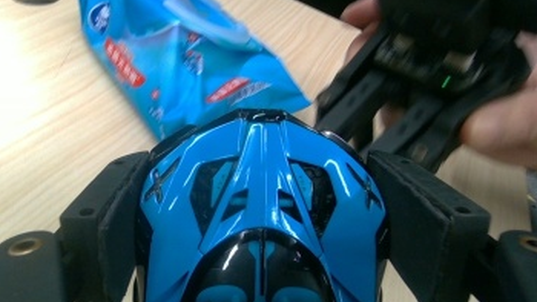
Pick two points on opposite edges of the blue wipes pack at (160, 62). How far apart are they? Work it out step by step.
Real span ~ 10.7 cm
Endpoints: (121, 90), (229, 16)
Span in pixels = sqrt((229 - 121)**2 + (90 - 16)**2) = 131 px
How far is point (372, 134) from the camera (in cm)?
18.9
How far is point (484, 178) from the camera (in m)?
0.300
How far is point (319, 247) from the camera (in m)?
0.074
